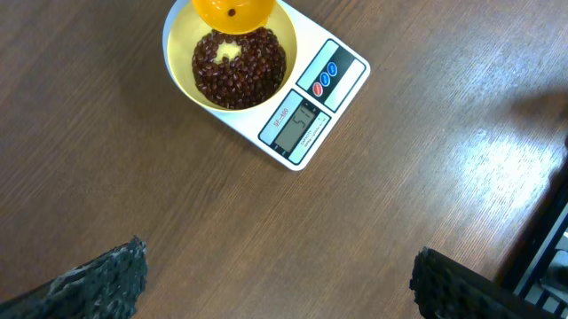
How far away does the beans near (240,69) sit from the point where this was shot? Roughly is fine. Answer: 12 inches
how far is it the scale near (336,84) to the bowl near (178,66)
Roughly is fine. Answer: 7 inches
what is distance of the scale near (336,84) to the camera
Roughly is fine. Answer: 13 inches
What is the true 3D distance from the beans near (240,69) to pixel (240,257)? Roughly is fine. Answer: 8 inches
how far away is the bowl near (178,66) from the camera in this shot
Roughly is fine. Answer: 11 inches
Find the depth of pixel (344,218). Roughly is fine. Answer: 13 inches
